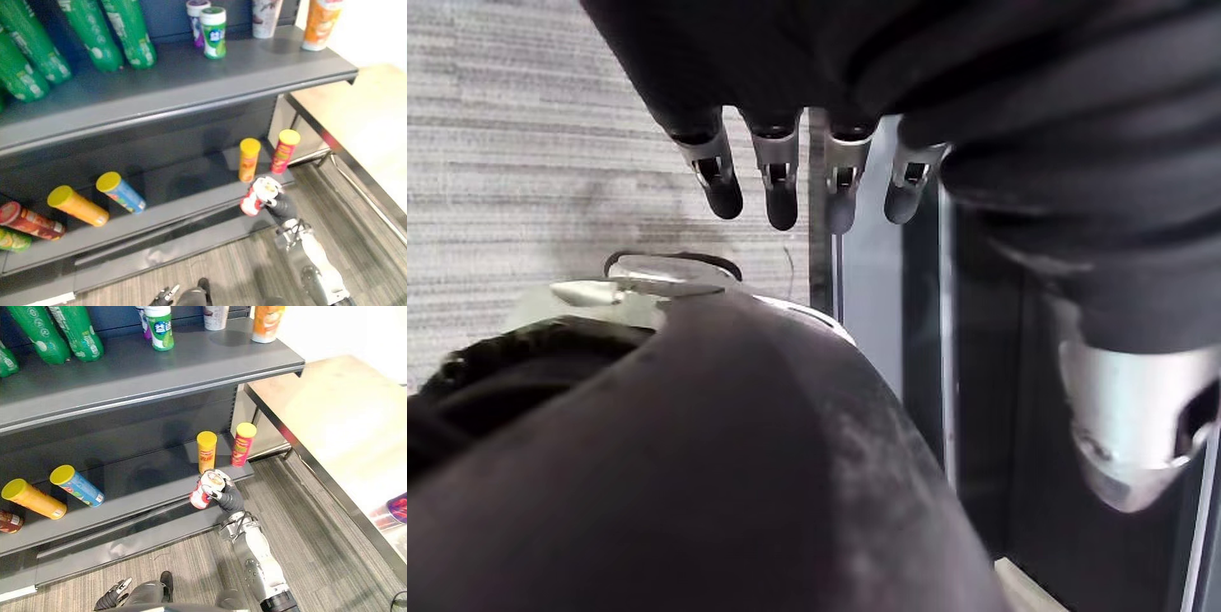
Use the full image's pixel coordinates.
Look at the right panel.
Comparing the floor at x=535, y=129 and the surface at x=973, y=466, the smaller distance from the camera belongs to the floor at x=535, y=129.
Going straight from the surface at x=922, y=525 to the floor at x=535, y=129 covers 63.6 centimetres.
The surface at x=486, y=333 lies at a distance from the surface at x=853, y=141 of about 59.3 centimetres.
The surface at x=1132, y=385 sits 7.9 centimetres from the camera.
